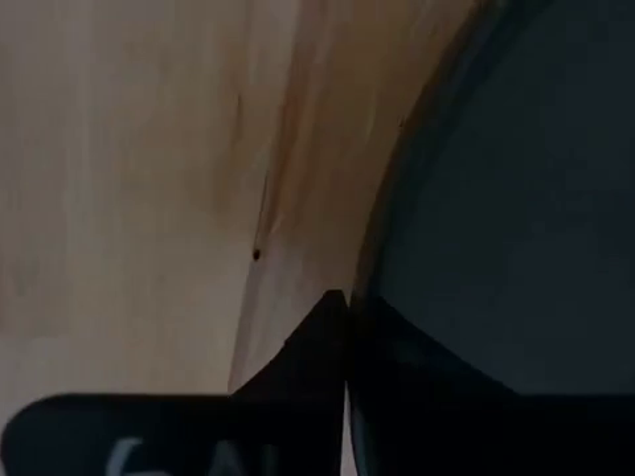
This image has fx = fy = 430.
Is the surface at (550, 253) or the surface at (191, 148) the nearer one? the surface at (191, 148)
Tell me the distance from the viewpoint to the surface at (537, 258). approximately 5.0 inches
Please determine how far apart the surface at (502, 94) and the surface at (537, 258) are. approximately 2.0 inches
